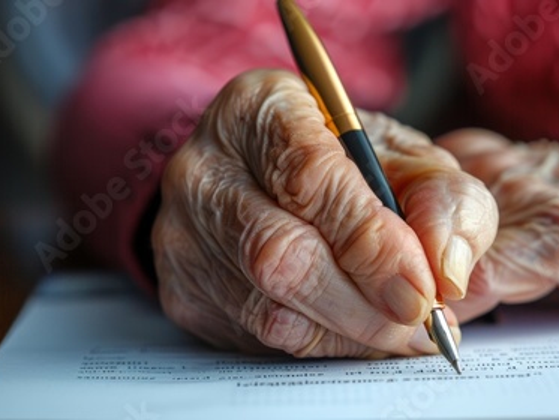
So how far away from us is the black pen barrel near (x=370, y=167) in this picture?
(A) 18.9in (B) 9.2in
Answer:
A
